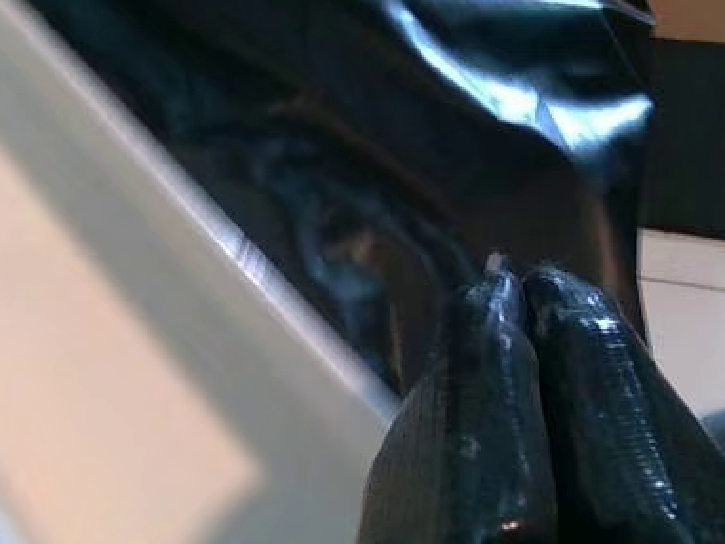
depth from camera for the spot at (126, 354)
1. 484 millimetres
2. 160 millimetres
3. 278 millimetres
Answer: 2. 160 millimetres
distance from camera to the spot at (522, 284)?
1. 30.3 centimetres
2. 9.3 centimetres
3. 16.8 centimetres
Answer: 2. 9.3 centimetres
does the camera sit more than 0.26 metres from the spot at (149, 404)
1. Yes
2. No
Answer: 2. No
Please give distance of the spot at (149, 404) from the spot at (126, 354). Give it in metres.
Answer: 0.012 metres
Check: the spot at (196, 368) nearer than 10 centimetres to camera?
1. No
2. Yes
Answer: 1. No
